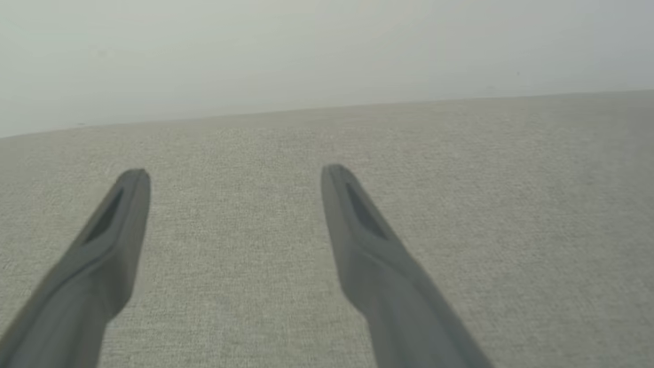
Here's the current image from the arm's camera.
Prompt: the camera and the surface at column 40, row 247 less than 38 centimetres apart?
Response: Yes

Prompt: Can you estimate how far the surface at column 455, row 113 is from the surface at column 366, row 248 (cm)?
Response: 41.4

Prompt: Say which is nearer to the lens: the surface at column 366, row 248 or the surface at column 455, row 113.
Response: surface at column 366, row 248

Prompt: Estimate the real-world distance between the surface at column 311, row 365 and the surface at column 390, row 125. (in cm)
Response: 27.4

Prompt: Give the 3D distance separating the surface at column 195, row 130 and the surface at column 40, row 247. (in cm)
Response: 19.8

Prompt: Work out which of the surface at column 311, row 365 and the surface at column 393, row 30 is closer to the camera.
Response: surface at column 311, row 365

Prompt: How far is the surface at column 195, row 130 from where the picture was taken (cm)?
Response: 44.0

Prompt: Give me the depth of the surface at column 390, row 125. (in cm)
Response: 44.3

